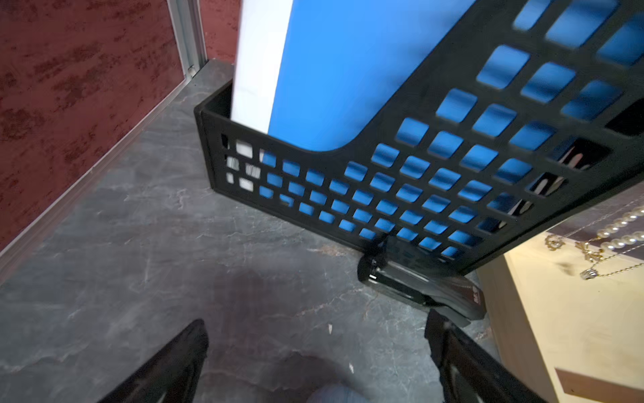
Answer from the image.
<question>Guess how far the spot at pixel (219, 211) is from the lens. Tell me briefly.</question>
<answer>225 mm.</answer>
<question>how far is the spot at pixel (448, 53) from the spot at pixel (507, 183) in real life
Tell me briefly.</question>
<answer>Roughly 82 mm.</answer>
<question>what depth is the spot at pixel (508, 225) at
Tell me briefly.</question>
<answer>That's 156 mm.</answer>
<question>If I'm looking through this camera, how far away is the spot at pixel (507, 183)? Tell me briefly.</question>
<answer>Depth: 135 mm.</answer>
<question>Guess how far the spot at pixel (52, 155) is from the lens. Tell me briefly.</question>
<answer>Looks like 233 mm.</answer>
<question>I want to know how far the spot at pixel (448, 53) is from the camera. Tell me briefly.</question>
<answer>The camera is 103 mm from the spot at pixel (448, 53).</answer>
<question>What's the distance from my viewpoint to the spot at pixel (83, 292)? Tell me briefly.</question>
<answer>Looks like 164 mm.</answer>
